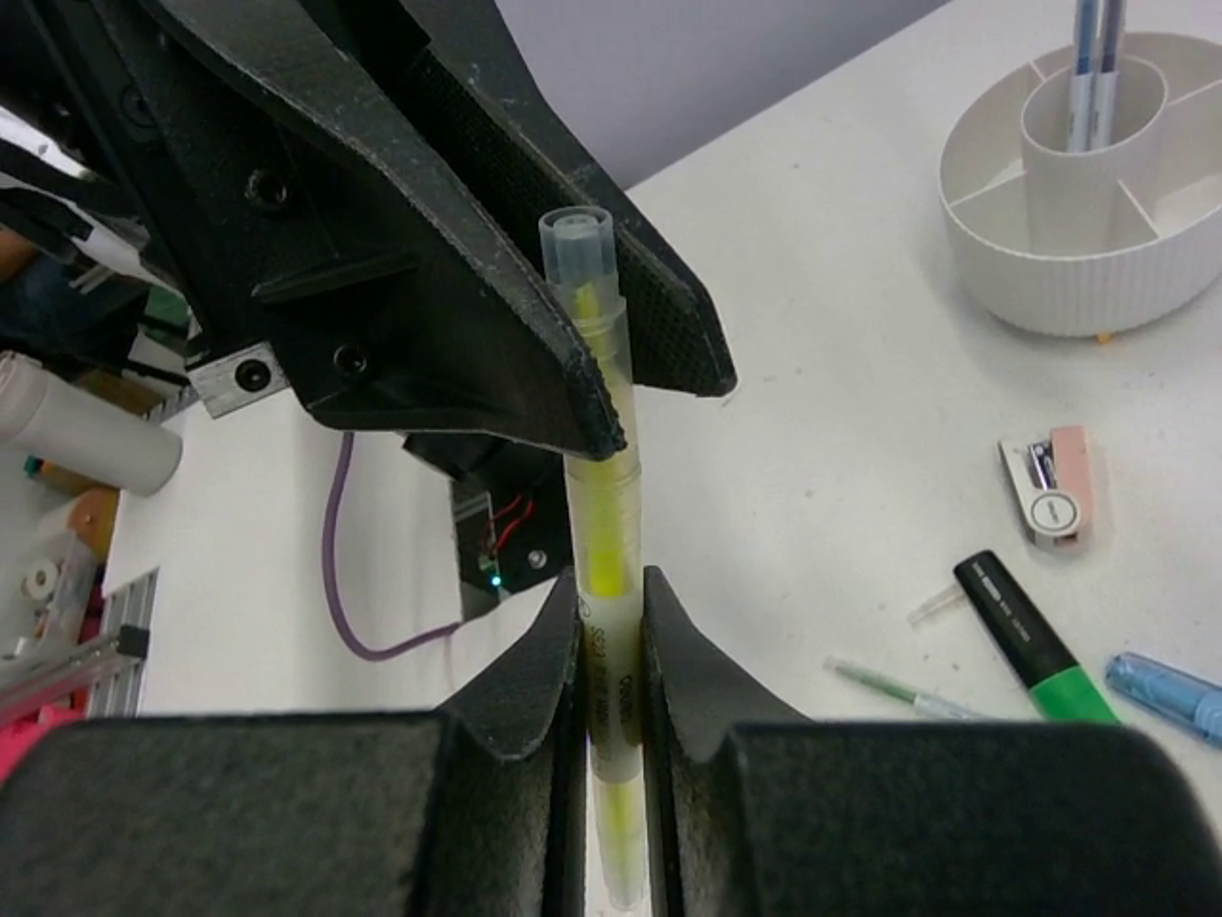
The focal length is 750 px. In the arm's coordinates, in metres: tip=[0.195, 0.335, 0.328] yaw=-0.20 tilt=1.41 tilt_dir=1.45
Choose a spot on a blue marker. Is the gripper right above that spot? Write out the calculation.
Blue marker: at (1169, 692)
Going straight down, the gripper lands at: (897, 763)
Error right in the image ≈ 0.129 m
Error up in the image ≈ 0.020 m
Image right, in the arm's axes = (cos(yaw), sin(yaw)) = (cos(-0.20), sin(-0.20)) = (0.980, -0.199)
Image up, in the arm's axes = (-sin(yaw), cos(yaw)) = (0.199, 0.980)
Move = error right × image right + error up × image up = 0.129 × (0.980, -0.199) + 0.020 × (0.199, 0.980) = (0.130, -0.006) m
Goal = tip + move = (0.195, 0.335) + (0.130, -0.006) = (0.325, 0.329) m
Length of the move = √(0.130² + (-0.006)²) = 0.130 m
Lined up (within 0.02 m)? 0.130 ≥ 0.02, so no
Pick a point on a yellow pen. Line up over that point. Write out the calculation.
Yellow pen: at (579, 234)
Going straight down, the gripper lands at: (897, 763)
Error right in the image ≈ 0.030 m (measured in the arm's xy plane; from this camera angle, the point appears left of the landing spot)
Error up in the image ≈ 0.012 m
Image right, in the arm's axes = (cos(yaw), sin(yaw)) = (cos(-0.20), sin(-0.20)) = (0.980, -0.199)
Image up, in the arm's axes = (-sin(yaw), cos(yaw)) = (0.199, 0.980)
Move = error right × image right + error up × image up = 0.030 × (0.980, -0.199) + 0.012 × (0.199, 0.980) = (0.032, 0.006) m
Goal = tip + move = (0.195, 0.335) + (0.032, 0.006) = (0.227, 0.341) m
Length of the move = √(0.032² + 0.006²) = 0.033 m
Lined up to begin with (within 0.02 m)? 0.033 ≥ 0.02, so no
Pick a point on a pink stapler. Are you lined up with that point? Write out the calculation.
Pink stapler: at (1051, 469)
Going straight down, the gripper lands at: (897, 763)
Error right in the image ≈ 0.108 m
Error up in the image ≈ 0.136 m
Image right, in the arm's axes = (cos(yaw), sin(yaw)) = (cos(-0.20), sin(-0.20)) = (0.980, -0.199)
Image up, in the arm's axes = (-sin(yaw), cos(yaw)) = (0.199, 0.980)
Move = error right × image right + error up × image up = 0.108 × (0.980, -0.199) + 0.136 × (0.199, 0.980) = (0.133, 0.112) m
Goal = tip + move = (0.195, 0.335) + (0.133, 0.112) = (0.328, 0.447) m
Length of the move = √(0.133² + 0.112²) = 0.174 m
Lined up (within 0.02 m)? 0.174 ≥ 0.02, so no
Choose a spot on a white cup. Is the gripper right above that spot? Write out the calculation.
White cup: at (1075, 190)
Going straight down, the gripper lands at: (897, 763)
Error right in the image ≈ 0.149 m
Error up in the image ≈ 0.247 m
Image right, in the arm's axes = (cos(yaw), sin(yaw)) = (cos(-0.20), sin(-0.20)) = (0.980, -0.199)
Image up, in the arm's axes = (-sin(yaw), cos(yaw)) = (0.199, 0.980)
Move = error right × image right + error up × image up = 0.149 × (0.980, -0.199) + 0.247 × (0.199, 0.980) = (0.195, 0.212) m
Goal = tip + move = (0.195, 0.335) + (0.195, 0.212) = (0.390, 0.547) m
Length of the move = √(0.195² + 0.212²) = 0.288 m
Lined up (within 0.02 m)? 0.288 ≥ 0.02, so no
